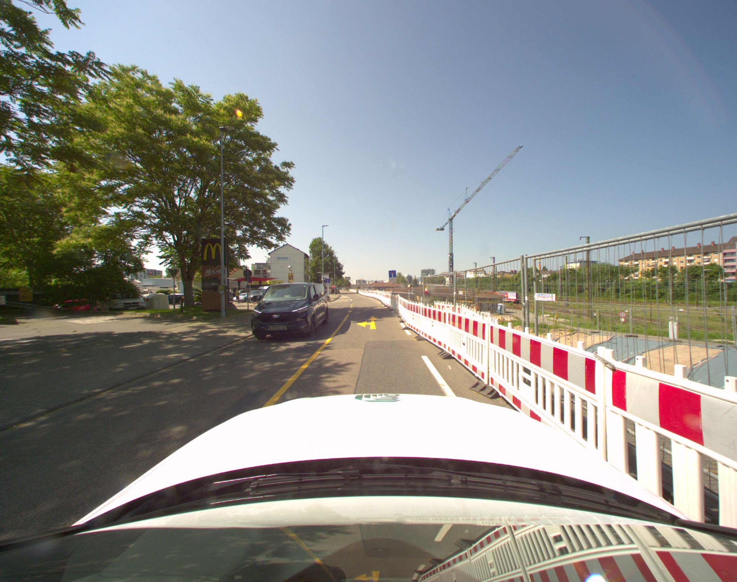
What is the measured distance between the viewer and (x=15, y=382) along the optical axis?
4.83m

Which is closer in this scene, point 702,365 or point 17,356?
point 17,356

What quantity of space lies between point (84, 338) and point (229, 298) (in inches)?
303

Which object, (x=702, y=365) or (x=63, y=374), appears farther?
(x=702, y=365)

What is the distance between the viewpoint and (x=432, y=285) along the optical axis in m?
9.48

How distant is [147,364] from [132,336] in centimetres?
446

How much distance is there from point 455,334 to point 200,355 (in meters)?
6.35

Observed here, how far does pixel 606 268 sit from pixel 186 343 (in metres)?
9.99

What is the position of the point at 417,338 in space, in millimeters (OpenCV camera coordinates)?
(1329, 1463, 8282)

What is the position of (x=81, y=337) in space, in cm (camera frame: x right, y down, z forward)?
(-978, 158, 923)

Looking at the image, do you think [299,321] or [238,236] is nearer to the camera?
[299,321]

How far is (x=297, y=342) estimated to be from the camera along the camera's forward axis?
27.9 feet

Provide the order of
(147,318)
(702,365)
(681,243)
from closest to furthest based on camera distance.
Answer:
1. (681,243)
2. (702,365)
3. (147,318)

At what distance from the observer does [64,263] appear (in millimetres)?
16712

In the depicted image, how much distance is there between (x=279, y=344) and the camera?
839 centimetres

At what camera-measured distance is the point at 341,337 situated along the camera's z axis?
9123mm

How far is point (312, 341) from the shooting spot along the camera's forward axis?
8.66 meters

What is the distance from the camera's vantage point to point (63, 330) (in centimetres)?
1107

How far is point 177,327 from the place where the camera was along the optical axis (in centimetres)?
1150

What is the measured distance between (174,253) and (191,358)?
1350 centimetres

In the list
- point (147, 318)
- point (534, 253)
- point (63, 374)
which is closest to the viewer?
point (534, 253)

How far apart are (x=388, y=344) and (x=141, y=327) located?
10647mm

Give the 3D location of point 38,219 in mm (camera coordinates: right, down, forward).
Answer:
(-25158, -5189, 20707)
